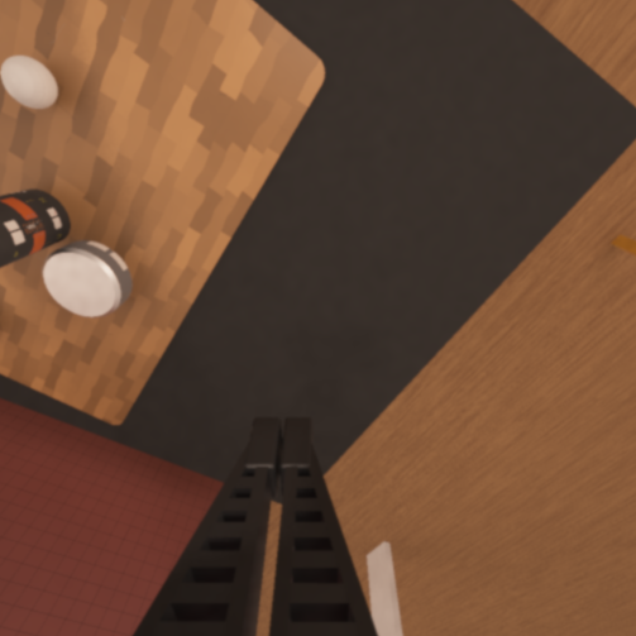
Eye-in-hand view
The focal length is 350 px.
1. What's the distance to the spot at pixel column 253, row 127 from the camera position?
(A) 592 mm (B) 335 mm
B
2. From the camera's point of view, which is nearer: the spot at pixel column 476, row 393 or the can at pixel column 87, row 278?
(A) the spot at pixel column 476, row 393 (B) the can at pixel column 87, row 278
B
3. need distance the can at pixel column 87, row 278 to the bottle at pixel column 10, row 228
(A) 114 mm (B) 81 mm
B
4. Depth estimate for the bottle at pixel column 10, row 228, please.
(A) 2721 mm (B) 313 mm (C) 1324 mm (D) 644 mm
B
5. From where this photo was taken, how far away is the ball at pixel column 29, row 82?
(A) 293 mm (B) 154 mm
A
